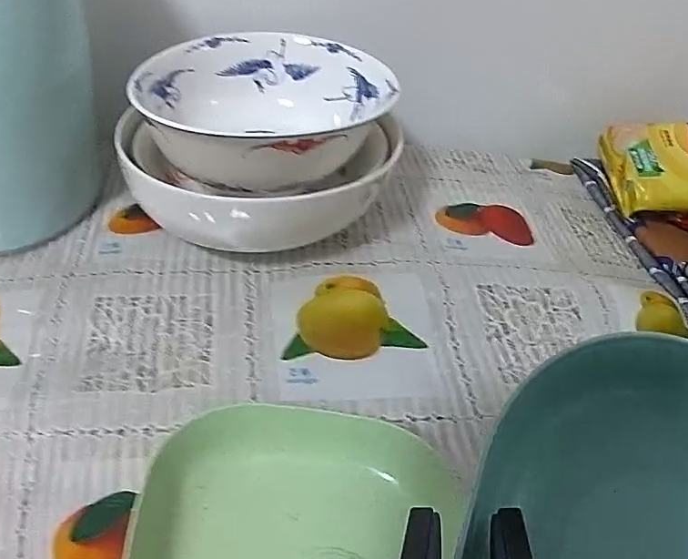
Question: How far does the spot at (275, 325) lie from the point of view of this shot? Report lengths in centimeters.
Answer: 32.4 centimeters

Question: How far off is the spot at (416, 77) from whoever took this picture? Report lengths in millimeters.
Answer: 487 millimeters

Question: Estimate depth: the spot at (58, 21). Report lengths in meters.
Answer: 0.293 meters

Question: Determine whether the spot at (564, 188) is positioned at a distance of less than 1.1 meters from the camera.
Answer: yes

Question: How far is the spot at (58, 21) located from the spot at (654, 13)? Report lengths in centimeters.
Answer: 51.6 centimeters

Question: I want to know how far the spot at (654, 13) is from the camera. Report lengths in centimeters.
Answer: 45.8 centimeters

